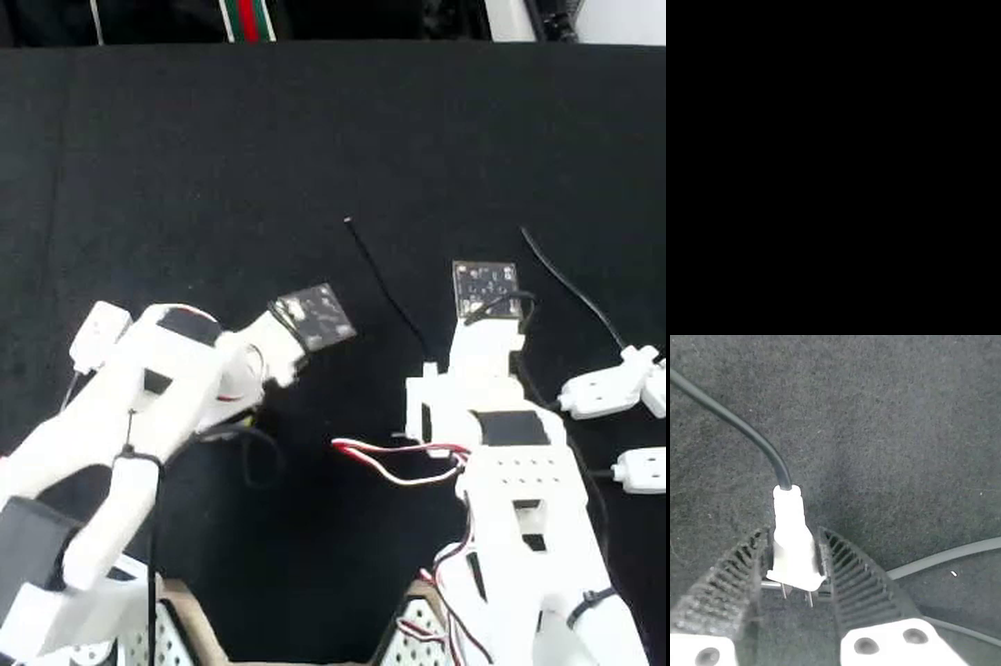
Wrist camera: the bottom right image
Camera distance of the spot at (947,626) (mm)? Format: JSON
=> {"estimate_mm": 144}
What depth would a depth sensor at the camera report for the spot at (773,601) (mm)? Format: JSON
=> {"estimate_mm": 143}
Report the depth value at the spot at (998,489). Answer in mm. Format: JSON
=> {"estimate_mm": 142}
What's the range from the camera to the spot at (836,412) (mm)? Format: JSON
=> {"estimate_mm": 141}
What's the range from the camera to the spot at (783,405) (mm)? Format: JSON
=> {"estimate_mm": 140}
